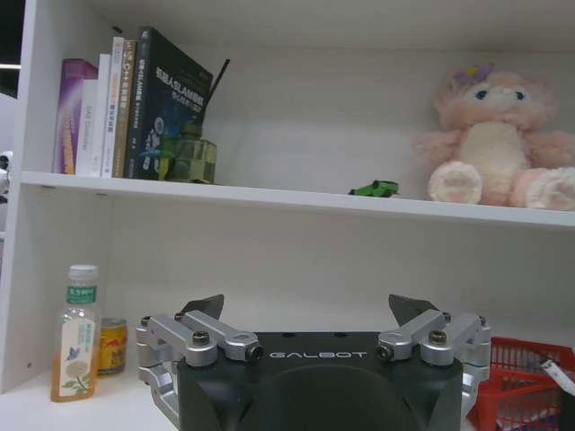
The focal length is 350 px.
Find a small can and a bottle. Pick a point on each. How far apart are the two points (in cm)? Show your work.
Small can: at (114, 329), depth ≈ 62.5 cm
Bottle: at (75, 370), depth ≈ 53.5 cm
Difference in the image plane ≈ 3.8 cm
Depth difference = 62.5 - 53.5 = 9.0 cm
Straight-line distance = sqrt(difference in the image plane^2 + depth difference^2) = sqrt(3.8^2 + 9.0^2) = 9.8 cm
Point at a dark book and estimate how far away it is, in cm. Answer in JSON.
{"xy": [171, 89], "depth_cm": 63.8}
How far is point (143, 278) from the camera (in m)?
0.764
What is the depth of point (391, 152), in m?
0.703
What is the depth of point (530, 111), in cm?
56.9
